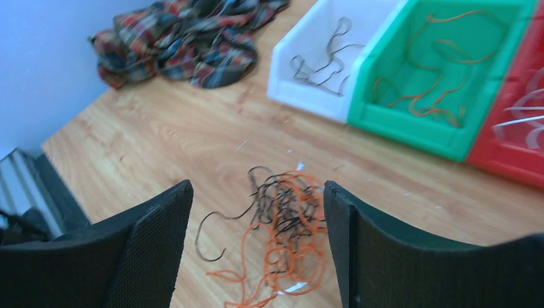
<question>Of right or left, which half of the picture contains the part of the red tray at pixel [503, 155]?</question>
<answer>Right.</answer>
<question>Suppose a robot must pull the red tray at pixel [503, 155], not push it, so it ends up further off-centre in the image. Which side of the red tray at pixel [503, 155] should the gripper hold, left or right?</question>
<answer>Right.</answer>
